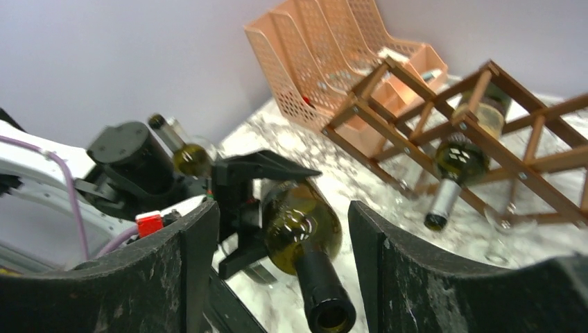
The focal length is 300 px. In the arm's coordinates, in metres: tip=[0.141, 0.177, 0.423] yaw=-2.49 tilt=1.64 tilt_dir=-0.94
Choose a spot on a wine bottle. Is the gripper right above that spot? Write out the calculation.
Wine bottle: pixel (303, 237)
Where the gripper would land: (321, 269)
Error right in the picture ≈ -0.021 m
Error up in the picture ≈ 0.044 m
Picture right, in the arm's axes = (cos(yaw), sin(yaw)) = (cos(-2.49), sin(-2.49)) = (-0.795, -0.606)
Picture up, in the arm's axes = (-sin(yaw), cos(yaw)) = (0.606, -0.795)
Move = error right · picture right + error up · picture up = -0.021 · (-0.795, -0.606) + 0.044 · (0.606, -0.795) = (0.043, -0.022) m
Goal = tip + move = (0.141, 0.177) + (0.043, -0.022) = (0.184, 0.155) m
Distance to move = √(0.043² + (-0.022)²) = 0.048 m
Lined up (within 0.02 m)? 0.048 ≥ 0.02, so no
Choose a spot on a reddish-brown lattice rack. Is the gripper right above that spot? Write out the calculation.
Reddish-brown lattice rack: pixel (523, 169)
Where the gripper would land: (321, 269)
Error right in the picture ≈ 0.234 m
Error up in the picture ≈ 0.175 m
Picture right, in the arm's axes = (cos(yaw), sin(yaw)) = (cos(-2.49), sin(-2.49)) = (-0.795, -0.606)
Picture up, in the arm's axes = (-sin(yaw), cos(yaw)) = (0.606, -0.795)
Move = error right · picture right + error up · picture up = 0.234 · (-0.795, -0.606) + 0.175 · (0.606, -0.795) = (-0.080, -0.281) m
Goal = tip + move = (0.141, 0.177) + (-0.080, -0.281) = (0.061, -0.104) m
Distance to move = √((-0.080)² + (-0.281)²) = 0.292 m
Lined up (within 0.02 m)? 0.292 ≥ 0.02, so no
